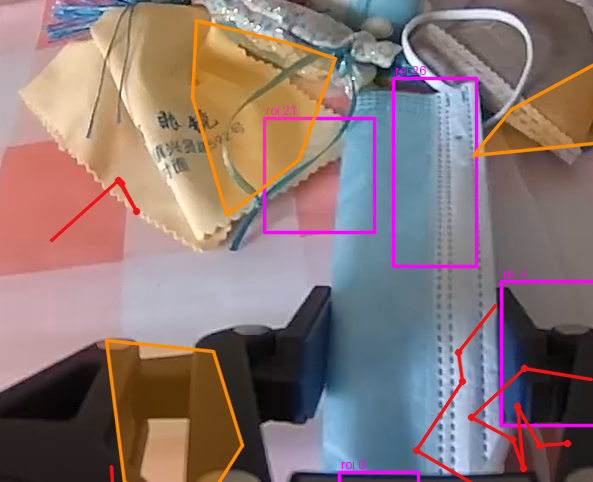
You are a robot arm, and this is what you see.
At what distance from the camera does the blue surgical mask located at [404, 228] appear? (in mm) ~155 millimeters.
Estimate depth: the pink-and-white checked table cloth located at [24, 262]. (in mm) ~197 millimeters.
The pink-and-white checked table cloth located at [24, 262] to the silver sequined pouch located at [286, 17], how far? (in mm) ~117 millimeters.
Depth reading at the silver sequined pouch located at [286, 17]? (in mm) ~189 millimeters.
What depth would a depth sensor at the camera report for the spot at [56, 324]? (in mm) ~183 millimeters.
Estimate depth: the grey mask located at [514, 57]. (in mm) ~192 millimeters.
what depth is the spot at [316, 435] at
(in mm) ~153 millimeters.
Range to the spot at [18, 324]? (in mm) ~184 millimeters.
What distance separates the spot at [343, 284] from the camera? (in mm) ~148 millimeters.
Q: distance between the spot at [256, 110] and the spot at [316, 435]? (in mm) ~109 millimeters.
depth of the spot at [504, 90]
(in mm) ~187 millimeters.
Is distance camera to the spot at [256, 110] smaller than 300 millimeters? Yep.
